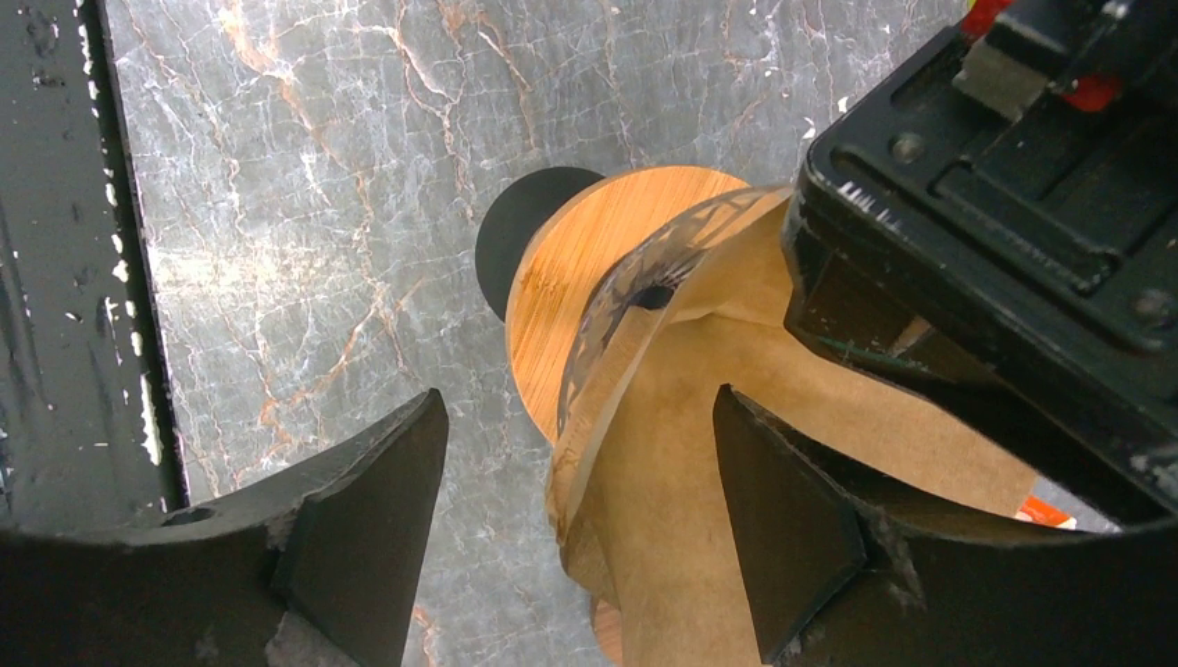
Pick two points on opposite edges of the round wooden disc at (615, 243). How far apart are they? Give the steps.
Real size ≈ 7.6 cm
Edges: (514, 379), (673, 166)
Apparent size = √((673 - 514)² + (379 - 166)²) = 266 px
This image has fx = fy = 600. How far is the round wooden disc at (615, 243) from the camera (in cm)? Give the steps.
Distance from the camera = focal length · real size / apparent size = 600 · 7.6 / 266 = 17.1 cm
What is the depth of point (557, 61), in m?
0.289
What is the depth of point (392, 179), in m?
0.284
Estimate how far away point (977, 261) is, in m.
0.067
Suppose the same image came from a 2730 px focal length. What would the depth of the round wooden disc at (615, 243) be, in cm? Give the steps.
Distance from the camera = focal length · real size / apparent size = 2730 · 7.6 / 266 = 78.0 cm
